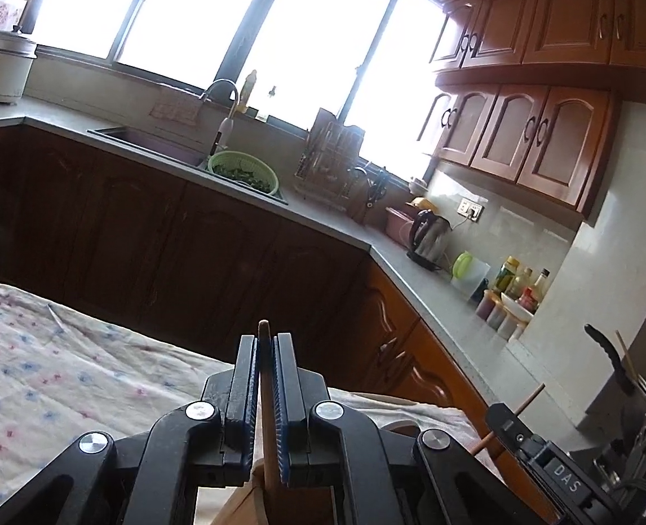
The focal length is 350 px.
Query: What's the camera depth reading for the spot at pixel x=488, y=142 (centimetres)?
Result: 125.6
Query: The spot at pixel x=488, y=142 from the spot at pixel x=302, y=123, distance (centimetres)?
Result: 100.5
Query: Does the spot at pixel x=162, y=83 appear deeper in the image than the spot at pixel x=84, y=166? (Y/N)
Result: Y
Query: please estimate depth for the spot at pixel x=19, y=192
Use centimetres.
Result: 93.4
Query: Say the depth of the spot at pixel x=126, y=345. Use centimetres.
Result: 35.1
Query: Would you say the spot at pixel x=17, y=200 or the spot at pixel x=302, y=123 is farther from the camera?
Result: spot at pixel x=302, y=123
